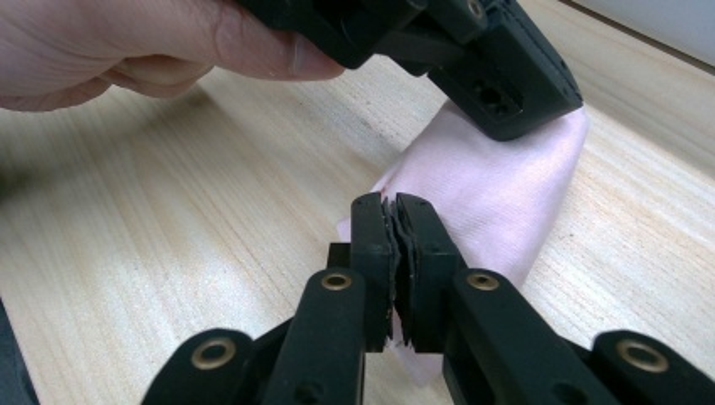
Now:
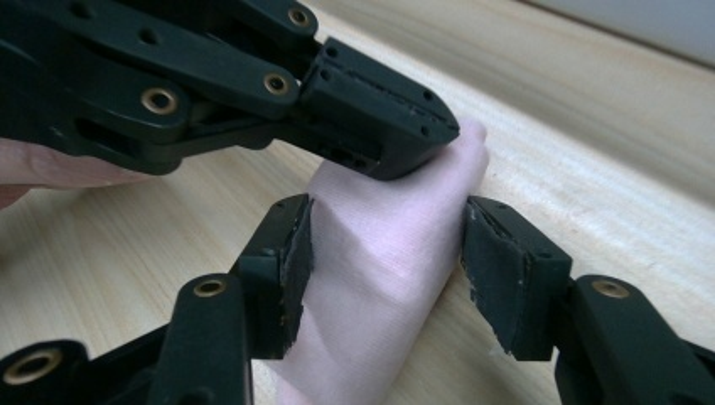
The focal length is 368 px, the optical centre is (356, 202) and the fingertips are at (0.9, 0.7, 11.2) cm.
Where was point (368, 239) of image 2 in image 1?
[491, 189]
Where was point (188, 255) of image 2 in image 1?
[260, 196]
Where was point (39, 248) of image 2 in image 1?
[88, 172]
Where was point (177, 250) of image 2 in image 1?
[248, 190]
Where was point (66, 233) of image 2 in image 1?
[121, 160]
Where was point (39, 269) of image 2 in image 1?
[87, 191]
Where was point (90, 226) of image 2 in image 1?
[149, 157]
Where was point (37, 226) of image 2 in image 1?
[87, 149]
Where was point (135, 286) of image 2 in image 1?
[199, 220]
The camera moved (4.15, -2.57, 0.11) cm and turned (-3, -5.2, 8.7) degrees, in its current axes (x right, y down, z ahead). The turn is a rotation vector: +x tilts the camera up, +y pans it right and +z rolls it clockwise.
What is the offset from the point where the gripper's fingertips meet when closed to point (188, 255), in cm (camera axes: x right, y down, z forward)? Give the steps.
In image 1: (260, 196)
Lens distortion: small
Without the rotation = (260, 196) rotated by (3, 5.2, -8.7) degrees = (293, 189)
Disparity in x = 293 - 188 = 105 px
Pixels from centre = 293 - 356 = -63 px
Depth = (focal length * move right - pixels from centre * move ahead) / disparity = (368 * 4.15 - (-63) * 0.11) / 105 = (1527.2 - (-6.93)) / 105 = 1534.13 / 105 = 14.6 cm
Right of the camera = (x - centre x) * depth / focal length = (188 - 356) * 14.6 / 368 = -6.7 cm
Down from the camera = (y - centre y) * depth / focal length = (255 - 202) * 14.6 / 368 = 2.1 cm
Offset = (right, down, depth) - fingertips = (-6.7, 2.1, 14.6) - (0.9, 0.7, 11.2) = (-7.6, 1.4, 3.4) cm
Would closing now pinch that exact spot? no
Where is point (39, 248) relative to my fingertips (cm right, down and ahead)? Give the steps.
In image 1: (88, 172)
Lens distortion: small
Without the rotation = (88, 172) rotated by (3, 5.2, -8.7) degrees = (133, 191)
Disparity in x = 133 - 39 = 94 px
Pixels from centre = 133 - 356 = -223 px
Depth = (focal length * move right - pixels from centre * move ahead) / disparity = (368 * 4.15 - (-223) * 0.11) / 94 = (1527.2 - (-24.53)) / 94 = 1551.73 / 94 = 16.5 cm
Right of the camera ~ -14.4 cm
Down from the camera ~ 2.1 cm
Offset = (right, down, depth) - fingertips = (-14.4, 2.1, 16.5) - (0.9, 0.7, 11.2) = (-15.3, 1.4, 5.3) cm
Would closing now pinch that exact spot? no
